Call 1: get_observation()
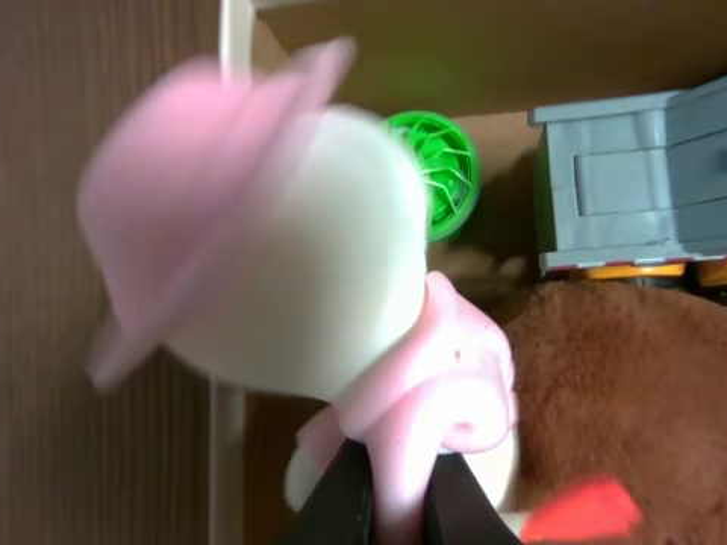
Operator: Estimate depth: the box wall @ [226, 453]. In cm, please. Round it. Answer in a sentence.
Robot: The box wall @ [226, 453] sits about 12 centimeters away.
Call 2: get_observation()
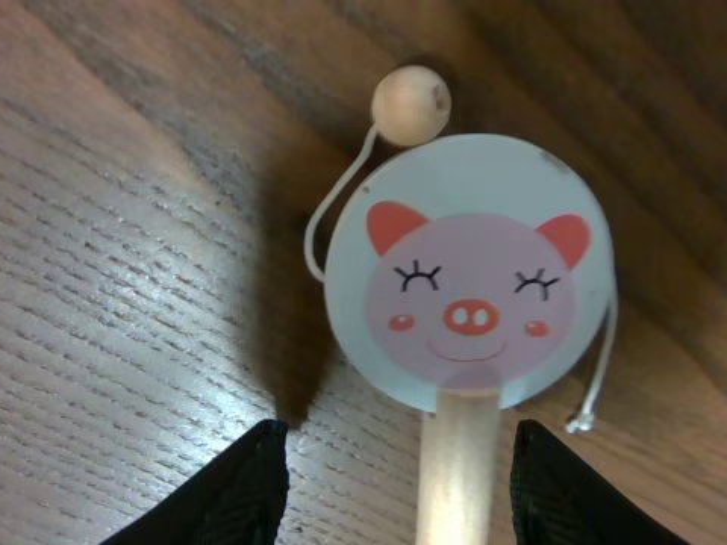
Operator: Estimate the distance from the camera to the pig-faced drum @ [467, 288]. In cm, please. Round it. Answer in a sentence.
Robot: Its depth is about 8 centimeters.
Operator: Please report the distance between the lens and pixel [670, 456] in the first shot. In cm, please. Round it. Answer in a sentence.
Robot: The camera is 11 centimeters from pixel [670, 456] in the first shot.
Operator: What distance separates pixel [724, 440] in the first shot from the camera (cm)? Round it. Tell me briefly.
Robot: Around 11 centimeters.
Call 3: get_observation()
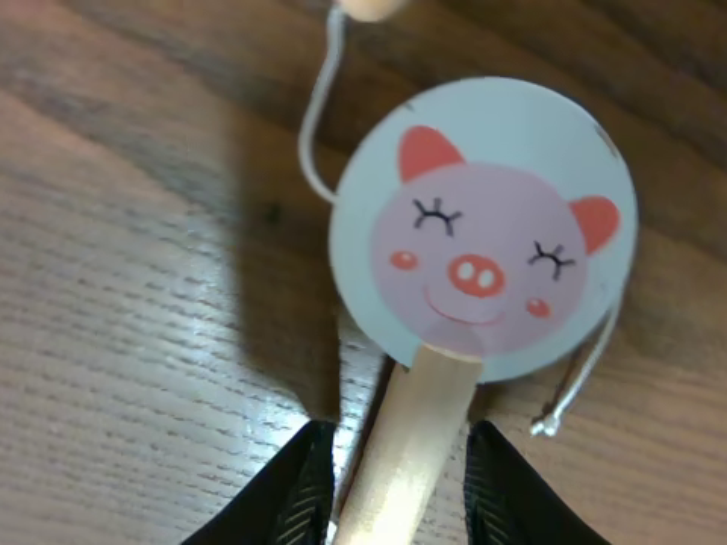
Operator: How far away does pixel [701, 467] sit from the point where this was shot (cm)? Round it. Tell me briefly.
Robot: About 11 centimeters from the camera.
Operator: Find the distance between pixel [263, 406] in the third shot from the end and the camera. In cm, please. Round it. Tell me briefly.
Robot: Roughly 13 centimeters.
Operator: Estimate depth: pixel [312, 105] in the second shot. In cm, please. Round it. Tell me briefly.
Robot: Maybe 8 centimeters.
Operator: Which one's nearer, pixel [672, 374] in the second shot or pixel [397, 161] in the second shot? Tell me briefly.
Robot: Closer: pixel [397, 161] in the second shot
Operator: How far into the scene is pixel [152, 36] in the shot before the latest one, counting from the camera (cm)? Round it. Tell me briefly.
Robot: Approximately 8 centimeters.
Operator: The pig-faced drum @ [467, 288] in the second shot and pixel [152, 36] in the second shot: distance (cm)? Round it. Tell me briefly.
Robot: Roughly 7 centimeters in a straight line.
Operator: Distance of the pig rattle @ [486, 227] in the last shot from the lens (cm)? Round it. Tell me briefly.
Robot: Approximately 8 centimeters.
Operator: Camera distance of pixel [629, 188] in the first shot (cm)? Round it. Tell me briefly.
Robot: About 13 centimeters.
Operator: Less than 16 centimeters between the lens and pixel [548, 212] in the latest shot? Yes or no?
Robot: yes
